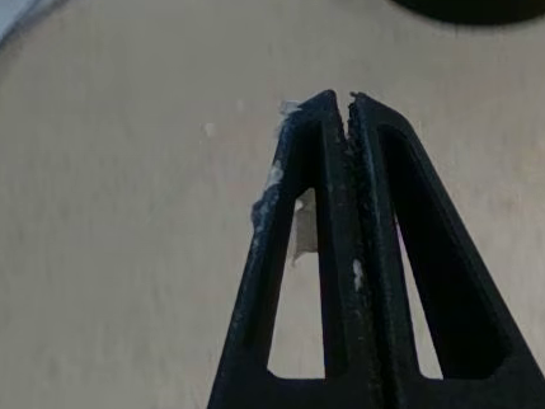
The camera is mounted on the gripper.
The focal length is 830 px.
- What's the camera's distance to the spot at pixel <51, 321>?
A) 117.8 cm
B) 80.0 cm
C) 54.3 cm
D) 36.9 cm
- D) 36.9 cm
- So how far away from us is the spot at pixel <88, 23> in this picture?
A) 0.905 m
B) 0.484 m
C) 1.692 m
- B) 0.484 m
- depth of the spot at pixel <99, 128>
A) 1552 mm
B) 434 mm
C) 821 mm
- B) 434 mm
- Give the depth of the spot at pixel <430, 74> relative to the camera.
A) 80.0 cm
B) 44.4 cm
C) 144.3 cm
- B) 44.4 cm
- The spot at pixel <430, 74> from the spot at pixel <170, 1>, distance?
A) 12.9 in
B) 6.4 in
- B) 6.4 in
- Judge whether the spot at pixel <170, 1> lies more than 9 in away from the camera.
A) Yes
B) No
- A) Yes
